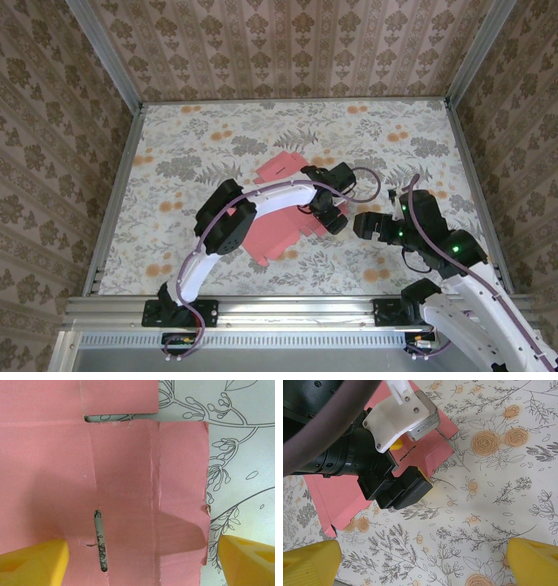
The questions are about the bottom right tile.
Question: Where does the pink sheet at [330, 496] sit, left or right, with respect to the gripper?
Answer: left

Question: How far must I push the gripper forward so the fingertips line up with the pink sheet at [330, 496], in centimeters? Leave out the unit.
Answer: 25.2

